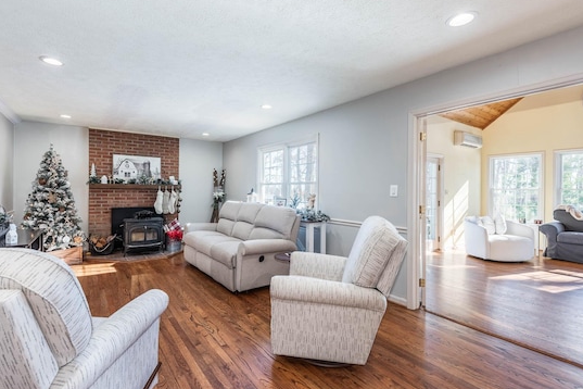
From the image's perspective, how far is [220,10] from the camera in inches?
75.0

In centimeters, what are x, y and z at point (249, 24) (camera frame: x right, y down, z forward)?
(-30, -116, 208)

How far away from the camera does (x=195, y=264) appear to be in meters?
4.23

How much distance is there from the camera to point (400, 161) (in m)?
3.29

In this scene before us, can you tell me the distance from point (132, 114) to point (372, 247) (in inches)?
162

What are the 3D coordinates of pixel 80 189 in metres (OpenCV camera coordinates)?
(-3.83, -0.09, 5.27)

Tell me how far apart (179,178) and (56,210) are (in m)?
2.32

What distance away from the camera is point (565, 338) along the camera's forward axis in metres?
2.59

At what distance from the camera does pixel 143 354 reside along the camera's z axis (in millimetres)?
1502

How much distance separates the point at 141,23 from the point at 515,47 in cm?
281

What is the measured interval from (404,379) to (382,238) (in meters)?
0.90

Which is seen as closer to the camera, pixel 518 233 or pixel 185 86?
pixel 185 86

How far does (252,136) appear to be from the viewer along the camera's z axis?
5924mm

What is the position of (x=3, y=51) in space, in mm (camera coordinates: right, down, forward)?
(-2387, -1181, 2384)

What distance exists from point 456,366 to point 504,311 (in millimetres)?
1449

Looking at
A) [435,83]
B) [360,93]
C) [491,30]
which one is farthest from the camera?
[360,93]

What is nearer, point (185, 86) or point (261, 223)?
point (185, 86)

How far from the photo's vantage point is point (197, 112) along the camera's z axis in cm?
432

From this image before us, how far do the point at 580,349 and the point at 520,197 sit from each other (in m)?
5.19

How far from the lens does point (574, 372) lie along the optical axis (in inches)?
83.3

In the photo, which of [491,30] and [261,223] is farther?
[261,223]

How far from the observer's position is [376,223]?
7.08 feet

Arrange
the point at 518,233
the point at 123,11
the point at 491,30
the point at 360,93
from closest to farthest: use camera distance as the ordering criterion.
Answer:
the point at 123,11 < the point at 491,30 < the point at 360,93 < the point at 518,233
